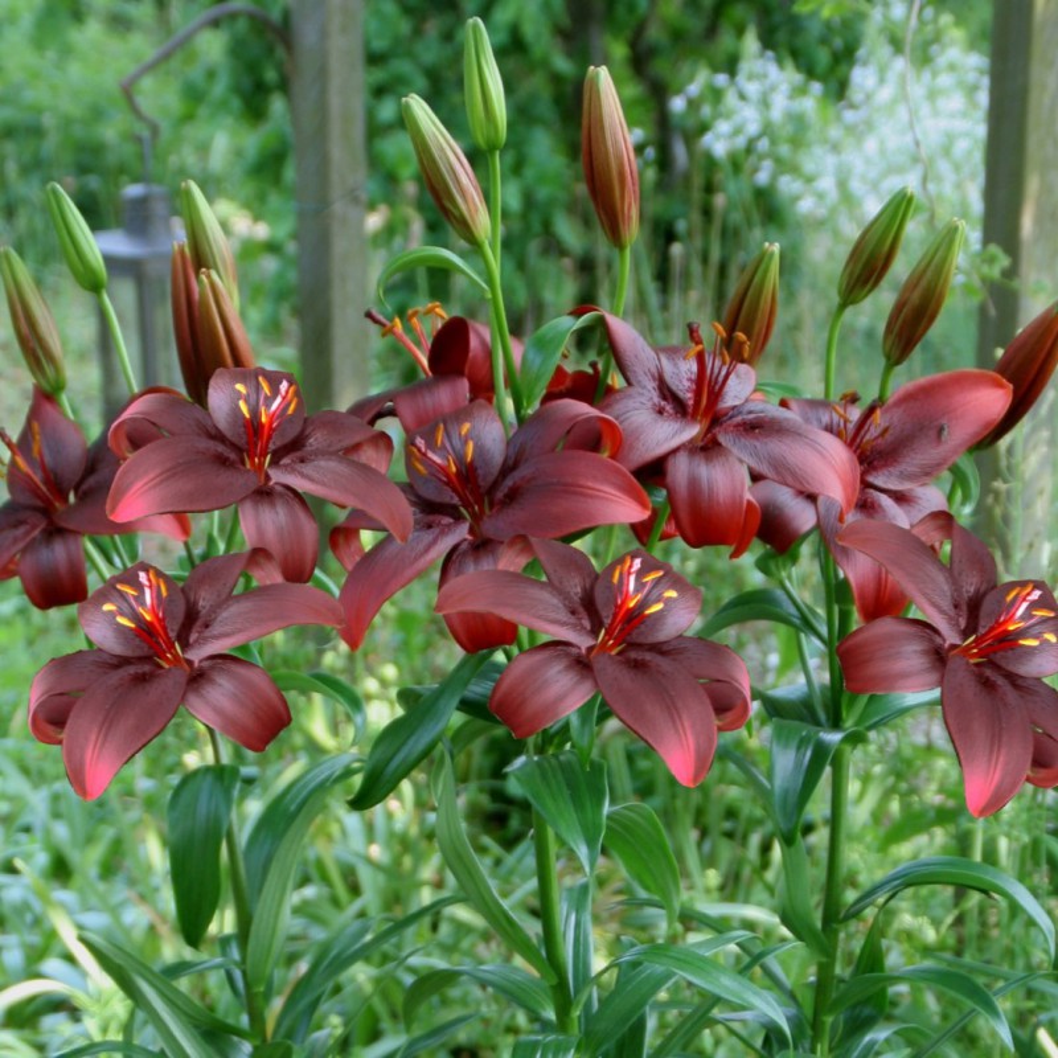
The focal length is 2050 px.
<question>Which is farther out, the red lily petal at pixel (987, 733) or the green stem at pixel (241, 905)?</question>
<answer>Farther: the green stem</answer>
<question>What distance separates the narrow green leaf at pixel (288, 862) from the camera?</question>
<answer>Roughly 98.6 centimetres.</answer>
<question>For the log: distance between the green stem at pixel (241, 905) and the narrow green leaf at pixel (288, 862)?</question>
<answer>~4.5 centimetres</answer>
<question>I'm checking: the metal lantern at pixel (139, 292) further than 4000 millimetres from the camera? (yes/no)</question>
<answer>no</answer>
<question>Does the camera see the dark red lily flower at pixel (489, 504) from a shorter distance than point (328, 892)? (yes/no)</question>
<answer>yes</answer>
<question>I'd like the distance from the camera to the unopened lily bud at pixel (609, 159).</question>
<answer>About 92.1 centimetres from the camera.</answer>
